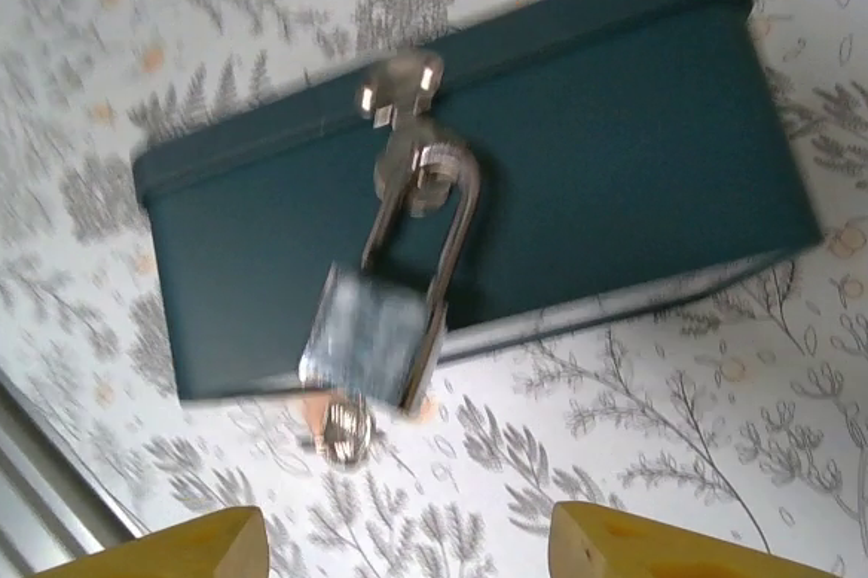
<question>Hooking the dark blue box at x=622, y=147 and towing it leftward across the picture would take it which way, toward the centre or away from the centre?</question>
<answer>Toward the centre</answer>
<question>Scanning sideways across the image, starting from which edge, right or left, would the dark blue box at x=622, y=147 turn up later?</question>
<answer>Left</answer>
